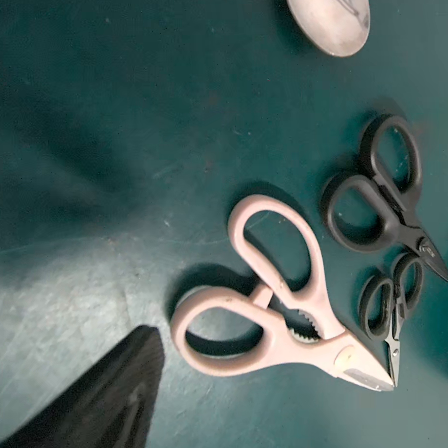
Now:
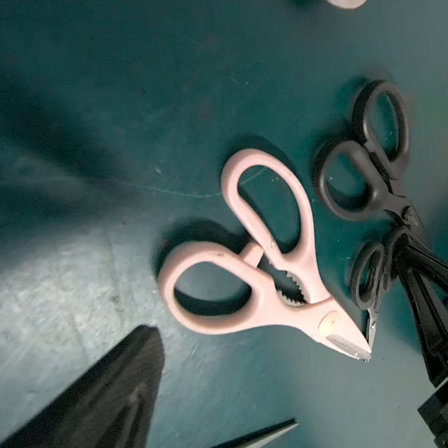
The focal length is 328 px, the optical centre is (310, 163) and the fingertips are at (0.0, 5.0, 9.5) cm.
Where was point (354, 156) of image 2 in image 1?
[363, 189]
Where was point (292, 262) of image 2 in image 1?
[303, 300]
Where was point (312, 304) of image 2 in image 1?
[326, 339]
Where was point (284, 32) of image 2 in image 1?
[284, 81]
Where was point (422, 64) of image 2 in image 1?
[431, 92]
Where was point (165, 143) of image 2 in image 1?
[173, 198]
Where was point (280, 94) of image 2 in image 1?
[283, 139]
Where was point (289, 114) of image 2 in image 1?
[293, 156]
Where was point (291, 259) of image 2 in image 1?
[302, 297]
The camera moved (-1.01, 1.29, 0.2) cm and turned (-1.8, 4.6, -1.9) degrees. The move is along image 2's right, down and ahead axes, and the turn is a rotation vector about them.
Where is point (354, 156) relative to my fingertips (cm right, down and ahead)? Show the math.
Match in image 1: (363, 189)
Lens distortion: small, but non-square pixels can throw off triangulation
Depth by eye ≈ 17.1 cm
Right of the camera = (x - centre x) × depth / focal length = (354 - 310) × 17.1 / 328 = 2.3 cm
Down from the camera = (y - centre y) × depth / focal length = (156 - 163) × 17.1 / 328 = -0.4 cm
Offset = (right, down, depth) - fingertips = (2.3, -0.4, 17.1) - (0.0, 5.0, 9.5) = (2.3, -5.4, 7.6) cm
Would the fingertips close on that exact spot? no
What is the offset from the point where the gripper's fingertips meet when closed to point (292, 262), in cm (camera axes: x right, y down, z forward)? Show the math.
Match in image 1: (303, 300)
Lens distortion: small, but non-square pixels can throw off triangulation
Depth by eye ≈ 16.7 cm
Right of the camera ≈ -0.9 cm
Down from the camera ≈ 4.7 cm
Offset = (right, down, depth) - fingertips = (-0.9, 4.7, 16.7) - (0.0, 5.0, 9.5) = (-0.9, -0.3, 7.2) cm
Would the fingertips close on that exact spot? no
